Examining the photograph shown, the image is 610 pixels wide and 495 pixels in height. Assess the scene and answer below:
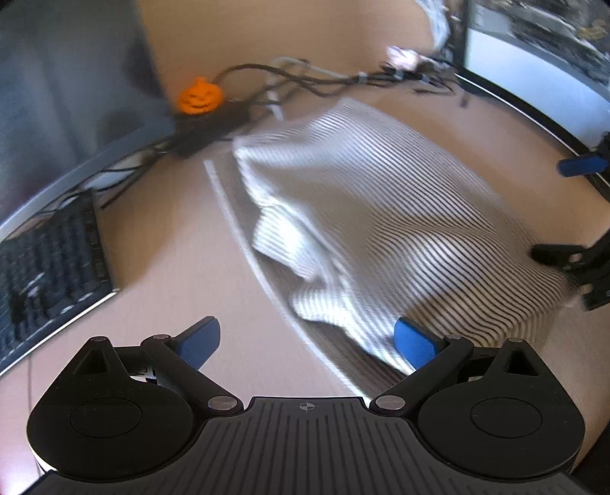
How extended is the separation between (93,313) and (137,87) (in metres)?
0.209

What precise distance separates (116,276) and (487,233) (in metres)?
0.325

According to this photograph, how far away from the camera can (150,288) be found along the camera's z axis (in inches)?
8.88

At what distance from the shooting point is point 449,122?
32.6 cm

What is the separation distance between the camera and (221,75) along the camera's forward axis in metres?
0.341

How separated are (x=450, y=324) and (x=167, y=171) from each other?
1.151 ft

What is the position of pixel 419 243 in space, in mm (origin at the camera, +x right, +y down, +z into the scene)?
(68, -4, 166)

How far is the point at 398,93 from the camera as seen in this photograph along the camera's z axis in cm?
38.5

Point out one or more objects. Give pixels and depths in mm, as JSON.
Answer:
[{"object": "orange pumpkin", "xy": [200, 95], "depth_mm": 319}, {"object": "wooden desk", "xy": [153, 267], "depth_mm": 239}, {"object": "striped garment", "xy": [381, 229], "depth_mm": 181}]

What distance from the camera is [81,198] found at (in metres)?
0.246

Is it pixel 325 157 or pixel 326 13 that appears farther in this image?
pixel 326 13

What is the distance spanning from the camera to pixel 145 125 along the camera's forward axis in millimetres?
190

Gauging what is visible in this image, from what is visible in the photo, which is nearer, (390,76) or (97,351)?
(97,351)

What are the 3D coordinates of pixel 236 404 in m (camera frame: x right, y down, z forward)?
(-0.017, 0.038, 0.061)

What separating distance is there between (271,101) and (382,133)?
0.147 metres

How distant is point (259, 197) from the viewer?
8.41 inches

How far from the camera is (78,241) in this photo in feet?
0.723

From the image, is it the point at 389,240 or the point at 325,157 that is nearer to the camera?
the point at 389,240
